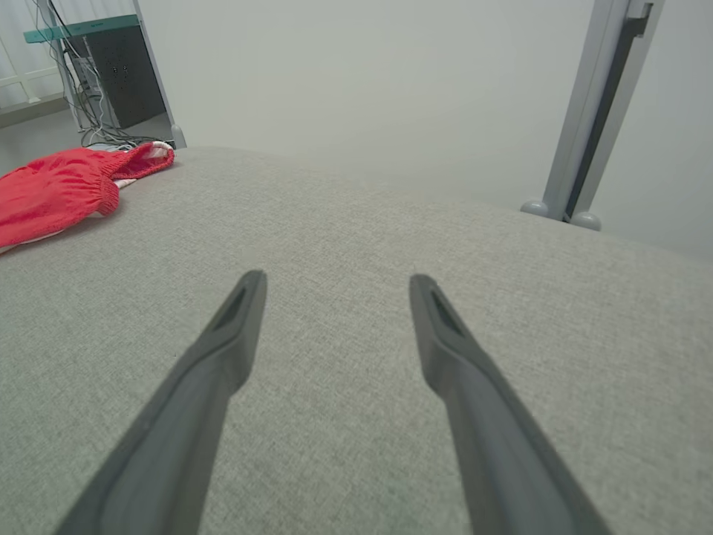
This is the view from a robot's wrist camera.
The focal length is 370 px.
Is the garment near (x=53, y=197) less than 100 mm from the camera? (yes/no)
No
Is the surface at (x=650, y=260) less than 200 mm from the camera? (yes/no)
No
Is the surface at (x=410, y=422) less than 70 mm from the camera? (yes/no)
No
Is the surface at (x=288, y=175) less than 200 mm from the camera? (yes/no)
No
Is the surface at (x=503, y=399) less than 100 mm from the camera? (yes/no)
Yes
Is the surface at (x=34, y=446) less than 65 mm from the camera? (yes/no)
No
